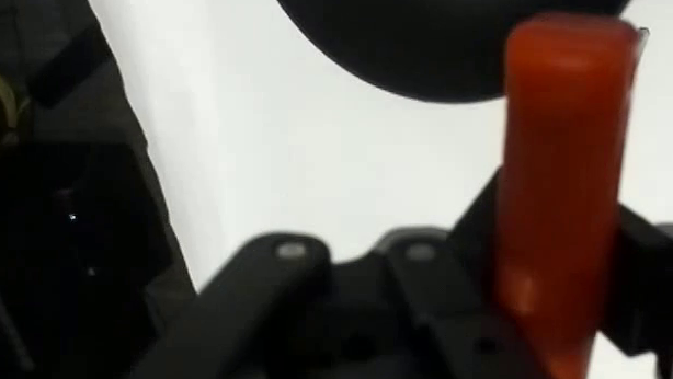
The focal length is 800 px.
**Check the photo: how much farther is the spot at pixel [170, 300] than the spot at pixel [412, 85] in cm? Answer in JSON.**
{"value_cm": 182.7}

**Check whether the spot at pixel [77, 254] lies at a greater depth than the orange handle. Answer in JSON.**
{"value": true}

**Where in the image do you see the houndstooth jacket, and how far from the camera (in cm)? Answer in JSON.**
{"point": null, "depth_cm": null}

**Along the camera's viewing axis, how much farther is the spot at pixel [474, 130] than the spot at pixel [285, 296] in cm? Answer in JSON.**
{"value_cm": 29.2}

